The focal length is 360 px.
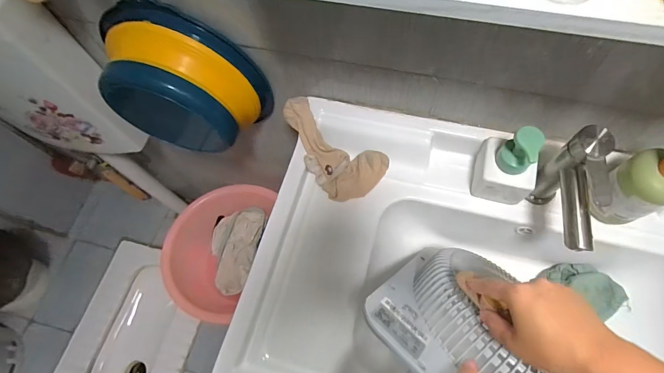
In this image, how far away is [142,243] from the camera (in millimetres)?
1455

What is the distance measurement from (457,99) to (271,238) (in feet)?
1.16

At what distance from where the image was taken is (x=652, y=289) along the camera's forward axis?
541 mm

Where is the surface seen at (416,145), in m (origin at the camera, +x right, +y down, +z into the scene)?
(0.139, -0.068, 0.587)

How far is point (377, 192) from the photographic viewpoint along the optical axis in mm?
593

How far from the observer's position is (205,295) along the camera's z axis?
1.05 meters

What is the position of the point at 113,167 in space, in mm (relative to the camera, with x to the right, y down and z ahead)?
(-675, -61, 1158)

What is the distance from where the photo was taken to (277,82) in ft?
2.04

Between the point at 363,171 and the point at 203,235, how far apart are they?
646 millimetres

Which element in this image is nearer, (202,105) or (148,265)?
(202,105)

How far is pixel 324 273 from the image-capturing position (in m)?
0.56

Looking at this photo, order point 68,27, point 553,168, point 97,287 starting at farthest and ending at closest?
point 97,287 > point 68,27 > point 553,168

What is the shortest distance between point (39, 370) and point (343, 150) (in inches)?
53.34

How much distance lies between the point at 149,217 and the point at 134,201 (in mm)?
81

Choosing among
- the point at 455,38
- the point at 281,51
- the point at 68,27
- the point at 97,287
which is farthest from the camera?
the point at 97,287

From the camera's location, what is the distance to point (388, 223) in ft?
1.98

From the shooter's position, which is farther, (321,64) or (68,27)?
(68,27)

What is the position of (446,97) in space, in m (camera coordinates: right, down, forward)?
(0.173, -0.135, 0.539)

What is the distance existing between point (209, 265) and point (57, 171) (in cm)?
85.2

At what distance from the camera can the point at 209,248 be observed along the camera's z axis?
1.07 metres

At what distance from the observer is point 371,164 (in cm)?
59.1

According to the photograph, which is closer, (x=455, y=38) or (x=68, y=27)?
(x=455, y=38)

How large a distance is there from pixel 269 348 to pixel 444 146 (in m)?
0.42
